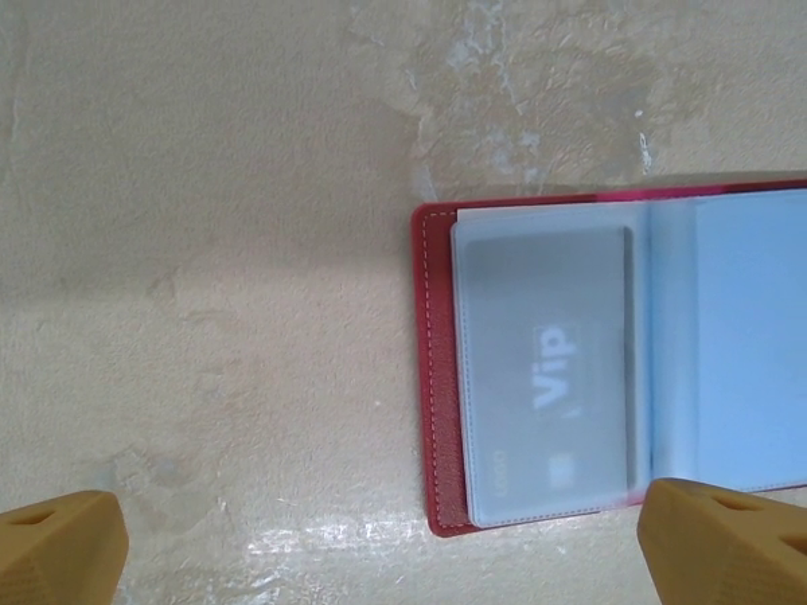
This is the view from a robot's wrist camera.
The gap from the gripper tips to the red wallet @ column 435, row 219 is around 0.093 metres.
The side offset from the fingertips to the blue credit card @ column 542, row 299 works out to 0.053 metres to the right.
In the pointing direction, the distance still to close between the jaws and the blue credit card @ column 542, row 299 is 0.082 metres.
